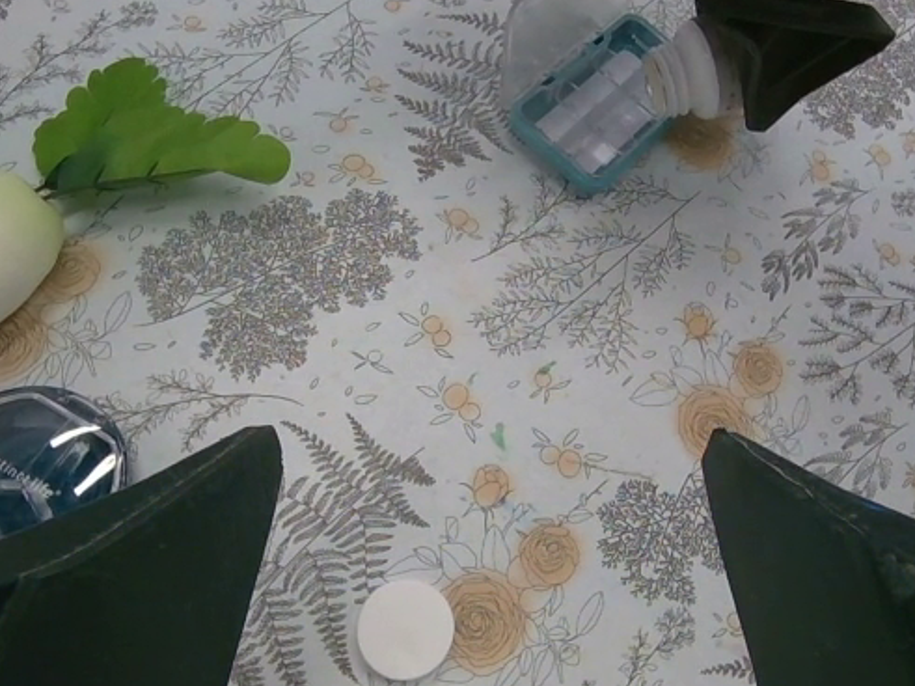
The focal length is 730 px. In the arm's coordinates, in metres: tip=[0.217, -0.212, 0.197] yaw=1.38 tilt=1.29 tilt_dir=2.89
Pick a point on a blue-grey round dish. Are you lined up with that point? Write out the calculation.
Blue-grey round dish: at (12, 465)
Where the gripper would land, going straight down: (409, 561)
Offset right in the picture ≈ -0.157 m
Offset up in the picture ≈ 0.028 m
Picture right, in the arm's axes = (cos(yaw), sin(yaw)) = (cos(1.38), sin(1.38)) = (0.190, 0.982)
Picture up, in the arm's axes = (-sin(yaw), cos(yaw)) = (-0.982, 0.190)
Move = offset right * picture right + offset up * picture up = -0.157 * (0.190, 0.982) + 0.028 * (-0.982, 0.190) = (-0.057, -0.149) m
New position = tip + move = (0.217, -0.212) + (-0.057, -0.149) = (0.160, -0.361) m
Distance to move = sqrt((-0.057)^2 + (-0.149)^2) = 0.160 m
Lined up (within 0.02 m)? 0.160 >= 0.02, so no
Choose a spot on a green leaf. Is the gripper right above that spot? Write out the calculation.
Green leaf: at (151, 138)
Where the gripper would land, going straight down: (409, 561)
Offset right in the picture ≈ -0.126 m
Offset up in the picture ≈ 0.169 m
Picture right, in the arm's axes = (cos(yaw), sin(yaw)) = (cos(1.38), sin(1.38)) = (0.190, 0.982)
Picture up, in the arm's axes = (-sin(yaw), cos(yaw)) = (-0.982, 0.190)
Move = offset right * picture right + offset up * picture up = -0.126 * (0.190, 0.982) + 0.169 * (-0.982, 0.190) = (-0.190, -0.092) m
New position = tip + move = (0.217, -0.212) + (-0.190, -0.092) = (0.027, -0.304) m
Distance to move = sqrt((-0.190)^2 + (-0.092)^2) = 0.211 m
Lined up (within 0.02 m)? 0.211 >= 0.02, so no
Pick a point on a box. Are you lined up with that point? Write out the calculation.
Box: at (589, 101)
Where the gripper would land, going straight down: (409, 561)
Offset right in the picture ≈ 0.085 m
Offset up in the picture ≈ 0.251 m
Picture right, in the arm's axes = (cos(yaw), sin(yaw)) = (cos(1.38), sin(1.38)) = (0.190, 0.982)
Picture up, in the arm's axes = (-sin(yaw), cos(yaw)) = (-0.982, 0.190)
Move = offset right * picture right + offset up * picture up = 0.085 * (0.190, 0.982) + 0.251 * (-0.982, 0.190) = (-0.230, 0.131) m
New position = tip + move = (0.217, -0.212) + (-0.230, 0.131) = (-0.013, -0.081) m
Distance to move = sqrt((-0.230)^2 + 0.131^2) = 0.265 m
Lined up (within 0.02 m)? 0.265 >= 0.02, so no
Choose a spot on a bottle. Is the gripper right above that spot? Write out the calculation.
Bottle: at (677, 69)
Where the gripper would land, going straight down: (409, 561)
Offset right in the picture ≈ 0.112 m
Offset up in the picture ≈ 0.230 m
Picture right, in the arm's axes = (cos(yaw), sin(yaw)) = (cos(1.38), sin(1.38)) = (0.190, 0.982)
Picture up, in the arm's axes = (-sin(yaw), cos(yaw)) = (-0.982, 0.190)
Move = offset right * picture right + offset up * picture up = 0.112 * (0.190, 0.982) + 0.230 * (-0.982, 0.190) = (-0.205, 0.154) m
New position = tip + move = (0.217, -0.212) + (-0.205, 0.154) = (0.012, -0.058) m
Distance to move = sqrt((-0.205)^2 + 0.154^2) = 0.256 m
Lined up (within 0.02 m)? 0.256 >= 0.02, so no
